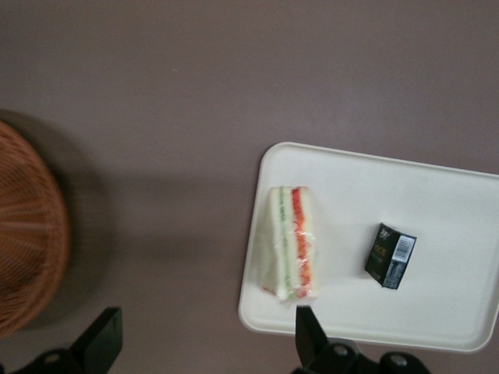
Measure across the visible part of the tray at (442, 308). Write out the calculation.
Real size ~ 26.5 cm
Edge pixels: (363, 340), (390, 159)
Apparent size = sqrt((390 - 363)**2 + (340 - 159)**2) = 183 px
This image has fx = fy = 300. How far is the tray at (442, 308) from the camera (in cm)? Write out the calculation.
Depth = focal length * real size / apparent size = 300 * 26.5 / 183 = 43.4 cm
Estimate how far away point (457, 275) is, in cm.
43.6
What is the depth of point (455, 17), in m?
0.390
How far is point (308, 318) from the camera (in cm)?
13.4
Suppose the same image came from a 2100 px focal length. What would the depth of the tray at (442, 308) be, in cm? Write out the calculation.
Depth = focal length * real size / apparent size = 2100 * 26.5 / 183 = 304.1 cm
